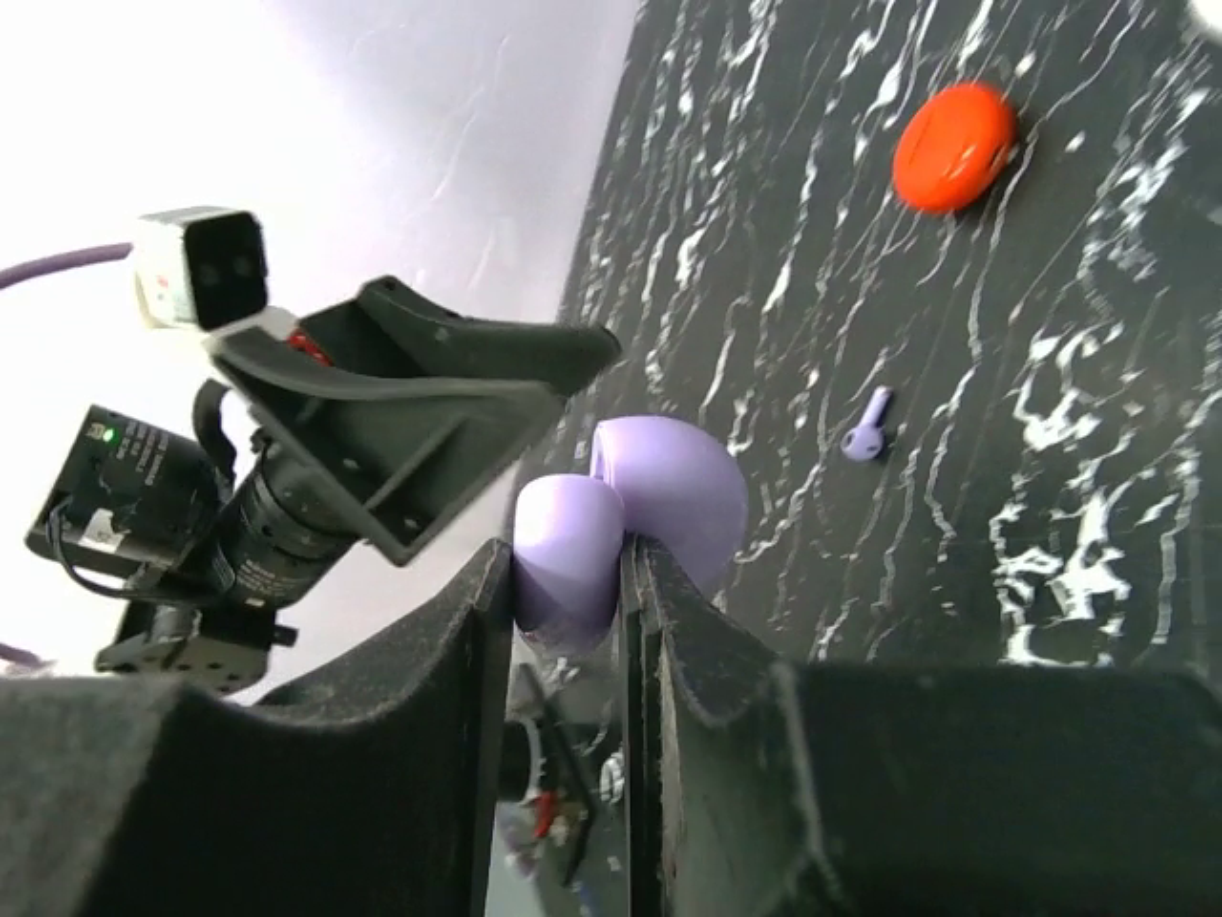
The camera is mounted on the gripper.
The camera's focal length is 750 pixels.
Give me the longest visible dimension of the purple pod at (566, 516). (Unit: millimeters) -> 32 millimeters end to end.
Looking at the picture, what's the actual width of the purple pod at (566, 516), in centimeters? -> About 1.8 centimeters, judging by the image.
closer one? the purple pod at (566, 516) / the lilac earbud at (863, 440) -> The purple pod is nearer.
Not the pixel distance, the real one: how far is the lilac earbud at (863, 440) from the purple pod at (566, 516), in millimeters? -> It comes to 222 millimeters.
